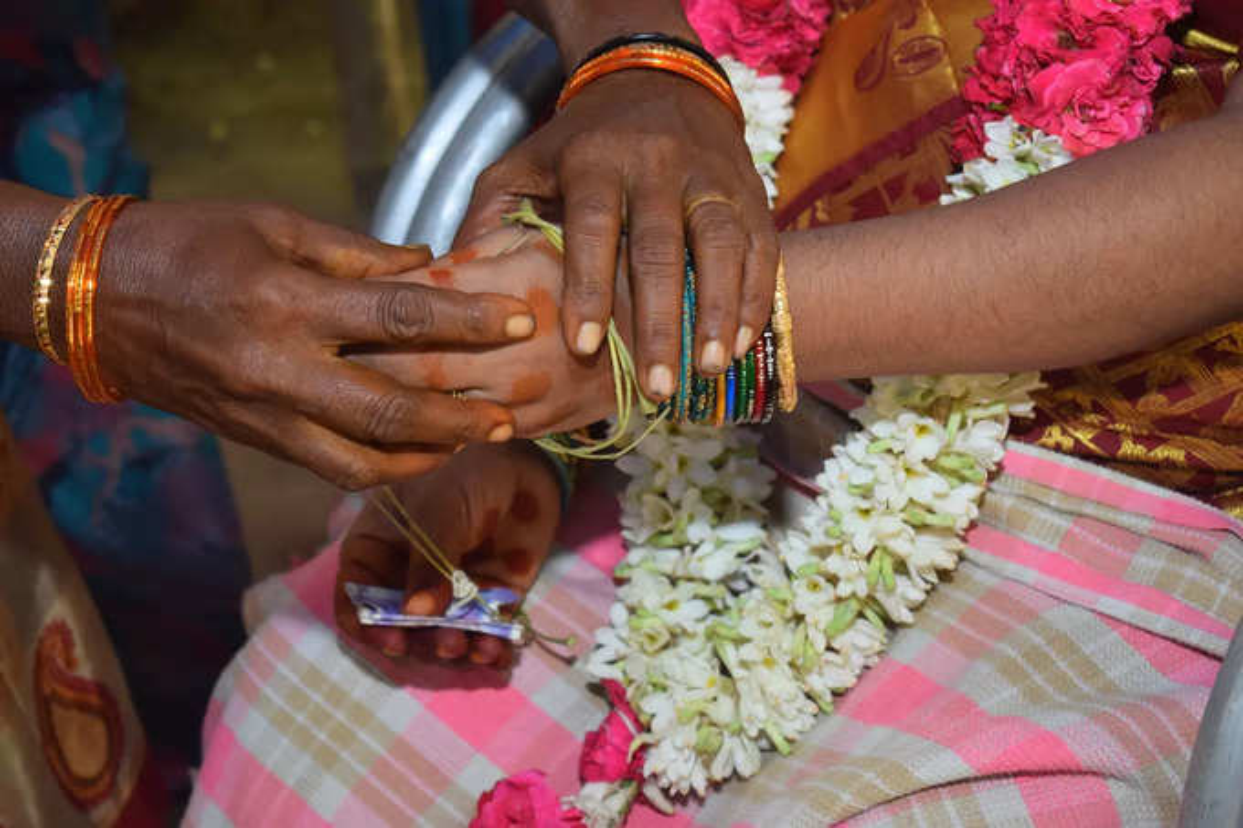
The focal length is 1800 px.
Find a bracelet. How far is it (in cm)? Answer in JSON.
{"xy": [86, 300], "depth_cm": 61.8}
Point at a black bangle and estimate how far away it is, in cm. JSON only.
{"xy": [658, 42], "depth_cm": 70.2}
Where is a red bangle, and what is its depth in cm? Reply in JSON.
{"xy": [653, 63], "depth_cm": 69.9}
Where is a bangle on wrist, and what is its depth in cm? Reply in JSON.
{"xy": [50, 275], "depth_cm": 62.0}
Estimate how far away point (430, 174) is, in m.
0.763
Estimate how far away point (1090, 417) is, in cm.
67.9
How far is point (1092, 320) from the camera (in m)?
0.615
